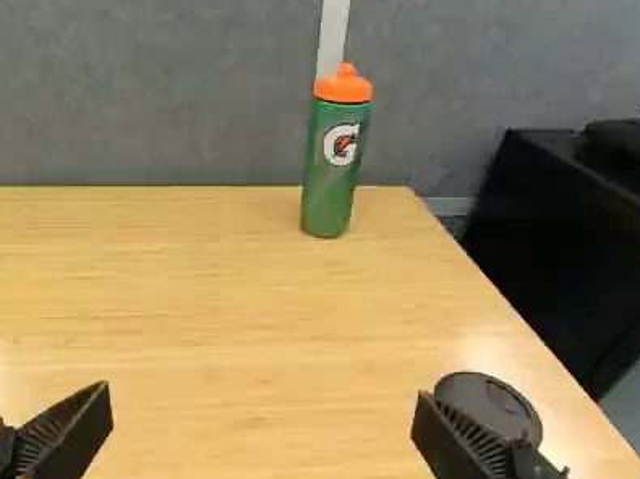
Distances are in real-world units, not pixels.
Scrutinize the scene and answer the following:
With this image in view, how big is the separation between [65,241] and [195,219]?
0.190m

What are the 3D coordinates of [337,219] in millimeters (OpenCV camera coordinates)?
(23, -26, 582)

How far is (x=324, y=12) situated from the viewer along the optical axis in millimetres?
657

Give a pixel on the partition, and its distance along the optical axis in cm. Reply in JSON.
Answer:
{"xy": [83, 52], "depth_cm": 59.6}

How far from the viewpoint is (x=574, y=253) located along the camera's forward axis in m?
0.633

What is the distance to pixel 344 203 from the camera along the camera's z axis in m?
0.574

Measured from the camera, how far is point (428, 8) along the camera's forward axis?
69.1 centimetres

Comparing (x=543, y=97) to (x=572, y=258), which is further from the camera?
(x=543, y=97)

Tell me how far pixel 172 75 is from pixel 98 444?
624 millimetres

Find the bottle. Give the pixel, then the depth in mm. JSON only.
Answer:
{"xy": [329, 201], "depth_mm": 564}

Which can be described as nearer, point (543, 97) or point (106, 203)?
point (106, 203)

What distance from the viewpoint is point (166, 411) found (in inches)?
12.11

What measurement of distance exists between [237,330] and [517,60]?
67.1 centimetres

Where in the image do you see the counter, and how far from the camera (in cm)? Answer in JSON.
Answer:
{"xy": [133, 295], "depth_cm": 43.1}

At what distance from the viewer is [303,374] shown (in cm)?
36.6

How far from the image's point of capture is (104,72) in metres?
0.616

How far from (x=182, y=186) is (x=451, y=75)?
0.504 meters

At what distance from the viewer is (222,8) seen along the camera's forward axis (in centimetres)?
62.1

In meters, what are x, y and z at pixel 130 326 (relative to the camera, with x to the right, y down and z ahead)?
(-0.208, 0.093, 0.390)
